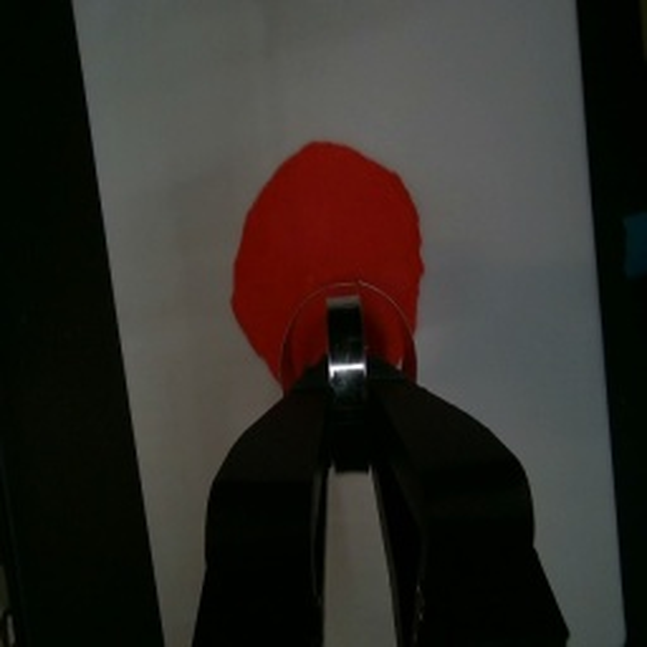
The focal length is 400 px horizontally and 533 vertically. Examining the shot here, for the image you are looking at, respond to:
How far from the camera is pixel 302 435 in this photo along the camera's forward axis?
8.9 centimetres

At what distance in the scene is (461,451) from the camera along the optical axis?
7.9cm

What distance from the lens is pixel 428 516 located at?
0.234ft

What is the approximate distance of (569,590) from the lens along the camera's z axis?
0.710ft

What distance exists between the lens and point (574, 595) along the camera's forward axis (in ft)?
0.709

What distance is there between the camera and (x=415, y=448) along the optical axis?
8.2cm

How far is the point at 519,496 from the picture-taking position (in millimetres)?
72

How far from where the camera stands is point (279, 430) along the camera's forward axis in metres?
0.091

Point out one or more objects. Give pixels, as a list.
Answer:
- round metal cookie cutter (352, 357)
